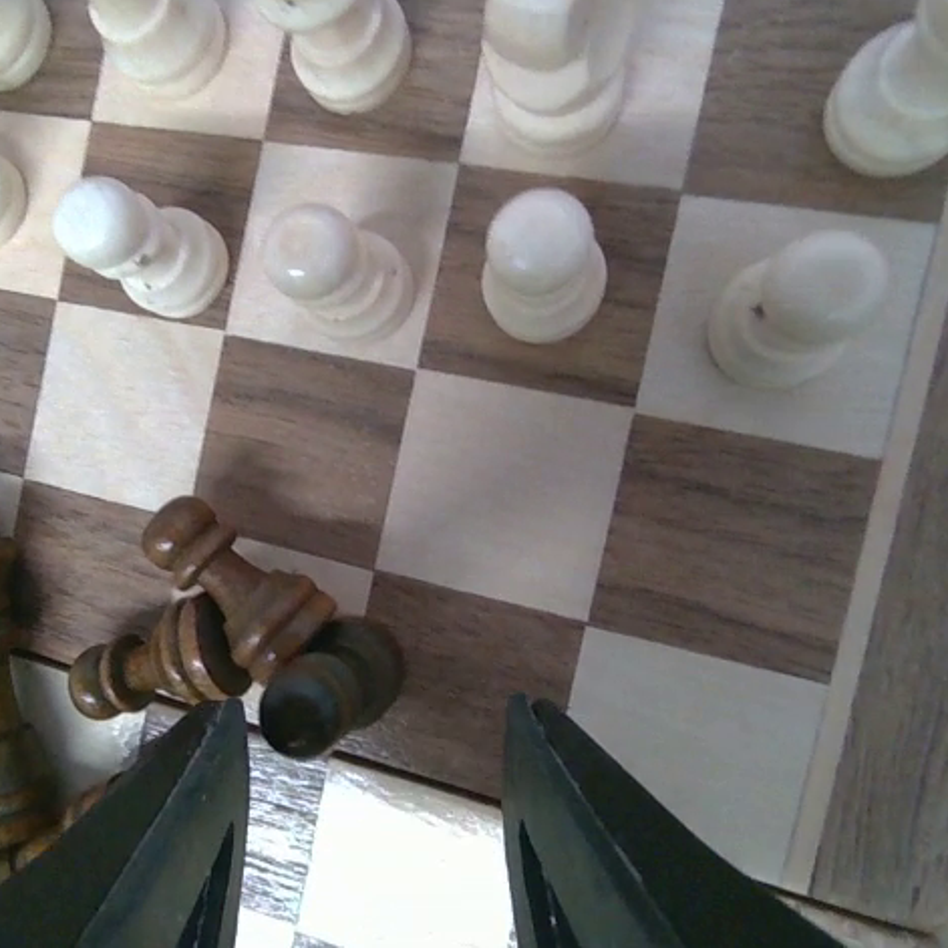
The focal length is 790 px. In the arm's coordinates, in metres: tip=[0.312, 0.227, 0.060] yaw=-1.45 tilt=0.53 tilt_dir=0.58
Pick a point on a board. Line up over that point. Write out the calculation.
Board: pixel (594, 526)
Going straight down, the gripper lands at: (393, 723)
Gap right in the picture: about 0.026 m
Gap up in the picture: about 0.026 m
Picture right, in the arm's axes = (cos(yaw), sin(yaw)) = (cos(-1.45), sin(-1.45)) = (0.121, -0.993)
Picture up, in the arm's axes = (-sin(yaw), cos(yaw)) = (0.993, 0.121)
Move = gap right * picture right + gap up * picture up = 0.026 * (0.121, -0.993) + 0.026 * (0.993, 0.121) = (0.029, -0.023) m
Target = tip + move = (0.312, 0.227) + (0.029, -0.023) = (0.341, 0.204) m
Length of the move = sqrt(0.029^2 + (-0.023)^2) = 0.037 m
Lined up to begin with (within 0.02 m)? 0.037 >= 0.02, so no
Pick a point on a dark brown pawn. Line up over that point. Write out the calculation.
Dark brown pawn: pixel (276, 610)
Going straight down, the gripper lands at: (393, 723)
Gap right in the picture: about -0.014 m
Gap up in the picture: about 0.016 m
Picture right, in the arm's axes = (cos(yaw), sin(yaw)) = (cos(-1.45), sin(-1.45)) = (0.121, -0.993)
Picture up, in the arm's axes = (-sin(yaw), cos(yaw)) = (0.993, 0.121)
Move = gap right * picture right + gap up * picture up = -0.014 * (0.121, -0.993) + 0.016 * (0.993, 0.121) = (0.014, 0.016) m
Target = tip + move = (0.312, 0.227) + (0.014, 0.016) = (0.326, 0.243) m
Length of the move = sqrt(0.014^2 + 0.016^2) = 0.021 m
Lined up to begin with (within 0.02 m)? 0.021 >= 0.02, so no
